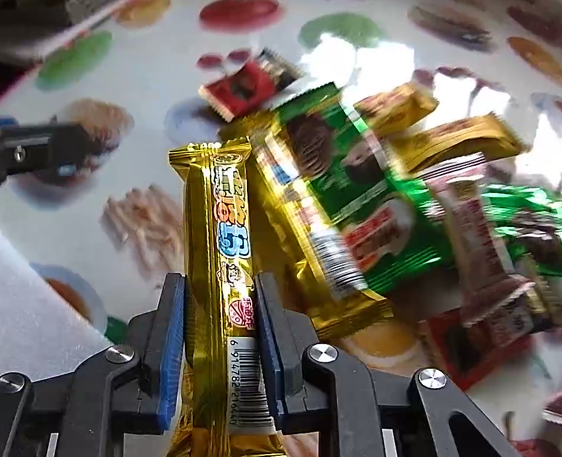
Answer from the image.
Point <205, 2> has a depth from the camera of thirty-four centimetres.
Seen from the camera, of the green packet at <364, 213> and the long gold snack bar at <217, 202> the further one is the green packet.
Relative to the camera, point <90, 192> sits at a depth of twenty centimetres.
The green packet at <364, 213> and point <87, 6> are forty-five centimetres apart.
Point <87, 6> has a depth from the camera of thirty-six centimetres.
